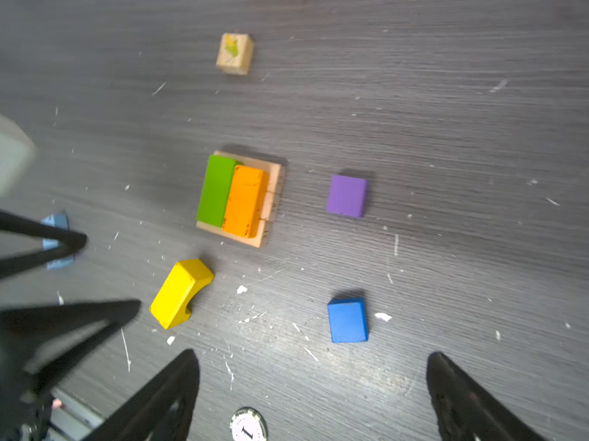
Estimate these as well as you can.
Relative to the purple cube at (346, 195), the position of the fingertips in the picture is lower.
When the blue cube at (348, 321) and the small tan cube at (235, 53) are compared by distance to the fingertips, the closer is the blue cube.
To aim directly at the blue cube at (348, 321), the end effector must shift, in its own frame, down.
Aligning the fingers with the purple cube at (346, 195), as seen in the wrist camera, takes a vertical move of 14 mm up.
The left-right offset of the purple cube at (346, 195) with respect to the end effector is 30 mm to the right.
